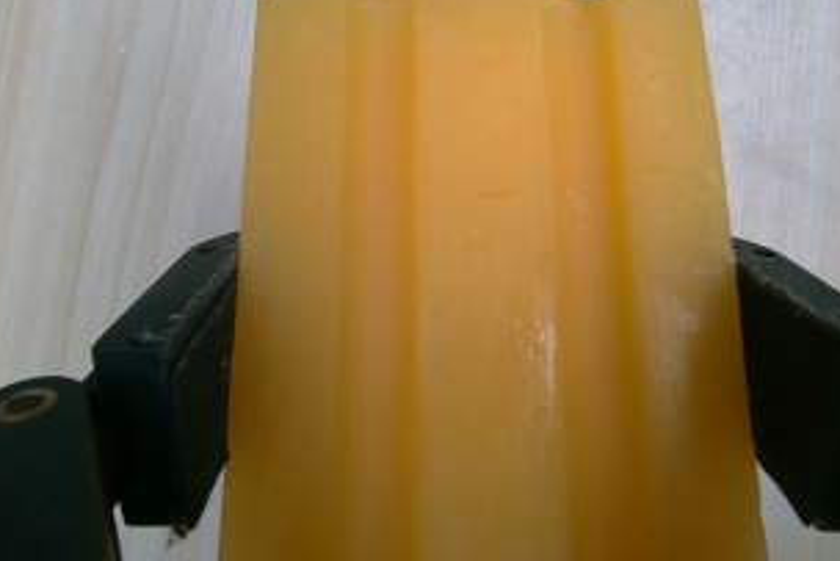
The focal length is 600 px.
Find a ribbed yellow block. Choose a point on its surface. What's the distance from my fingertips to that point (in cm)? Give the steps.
Where the fingertips would meet: pixel (474, 269), depth ≈ 11.4 cm
Ribbed yellow block: pixel (490, 402), depth ≈ 7.5 cm
Ahead = object depth - fingertip depth = 7.5 - 11.4 = -3.9 cm
Right of the fingertips ≈ -0.1 cm
Down from the fingertips ≈ 1.4 cm
Straight-line distance = √(ahead² + right² + down²) = √((-3.9)² + (-0.1)² + 1.4²) = 4.1 cm
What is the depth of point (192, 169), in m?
0.195
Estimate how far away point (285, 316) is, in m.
0.079
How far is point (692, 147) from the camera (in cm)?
8.2
